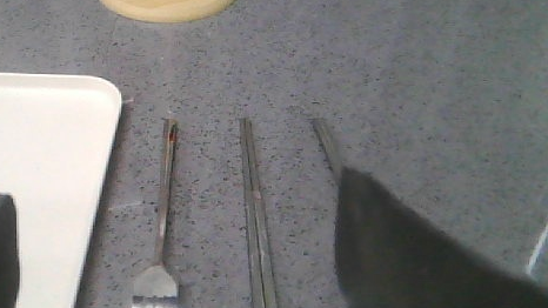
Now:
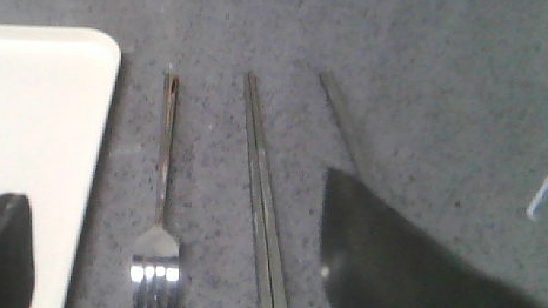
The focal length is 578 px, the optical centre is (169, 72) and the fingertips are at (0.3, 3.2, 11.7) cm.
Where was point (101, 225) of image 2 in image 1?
[102, 266]
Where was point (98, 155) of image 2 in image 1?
[99, 197]
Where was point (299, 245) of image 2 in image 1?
[293, 285]
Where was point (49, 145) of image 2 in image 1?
[52, 187]
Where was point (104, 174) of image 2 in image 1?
[104, 216]
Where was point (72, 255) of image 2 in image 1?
[73, 294]
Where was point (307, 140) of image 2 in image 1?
[300, 183]
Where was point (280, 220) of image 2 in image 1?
[275, 261]
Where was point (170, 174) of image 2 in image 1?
[169, 216]
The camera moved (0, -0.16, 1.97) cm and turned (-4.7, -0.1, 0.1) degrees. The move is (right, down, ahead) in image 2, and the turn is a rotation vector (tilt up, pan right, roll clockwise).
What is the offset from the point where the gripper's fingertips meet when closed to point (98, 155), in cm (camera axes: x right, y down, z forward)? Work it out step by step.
In image 1: (99, 197)
Lens distortion: small
With the camera's turn undone = (99, 197) rotated by (4.7, 0.1, -0.1) degrees = (101, 148)
Parallax in y = 148 − 155 = -7 px, too small to triangulate
Depth by eye ≈ 36.1 cm
Right of the camera = (x − centre x) × depth ÷ focal length = (98 − 169) × 36.1 ÷ 578 = -4.4 cm
Down from the camera = (y − centre y) × depth ÷ focal length = (155 − 72) × 36.1 ÷ 578 = 5.2 cm
From the fingertips = (right, down, depth) − fingertips = (-4.4, 5.2, 36.1) − (0.3, 3.2, 11.7) = (-4.7, 2.0, 24.4) cm
Between the fingers? no
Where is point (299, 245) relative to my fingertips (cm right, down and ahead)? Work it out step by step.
In image 1: (293, 285)
Lens distortion: small
With the camera's turn undone = (293, 285) rotated by (4.7, 0.1, -0.1) degrees = (291, 232)
Parallax in y = 232 − 245 = -13 px
Pixels from centre = 232 − 72 = 160 px
Depth = (focal length × move down − pixels from centre × move ahead) ÷ parallax = (578 × (-0.16) − 160 × 1.97) ÷ (-13) = (-92.48 − 315.2) ÷ (-13) = -407.68 ÷ (-13) = 31.4 cm
Right of the camera = (x − centre x) × depth ÷ focal length = (299 − 169) × 31.4 ÷ 578 = 7.1 cm
Down from the camera = (y − centre y) × depth ÷ focal length = (245 − 72) × 31.4 ÷ 578 = 9.4 cm
From the fingertips = (right, down, depth) − fingertips = (7.1, 9.4, 31.4) − (0.3, 3.2, 11.7) = (6.8, 6.2, 19.7) cm
Between the fingers? no
